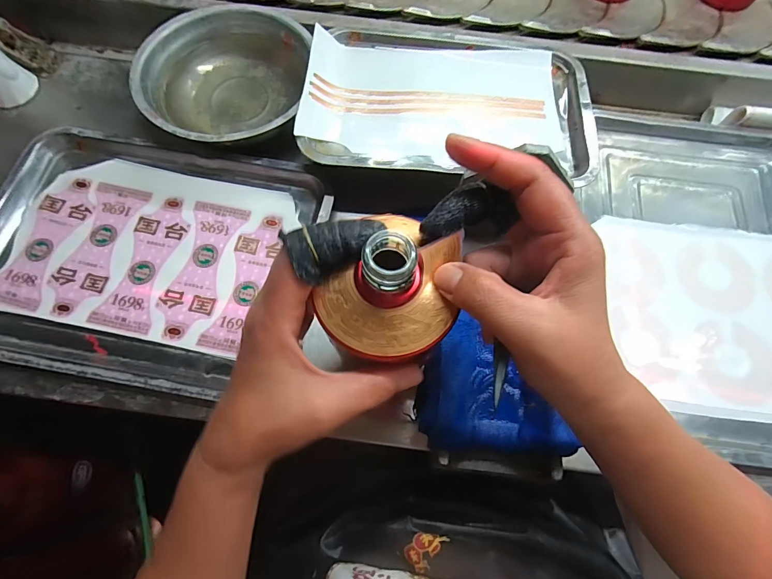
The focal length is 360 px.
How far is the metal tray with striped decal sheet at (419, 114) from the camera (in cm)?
40.6
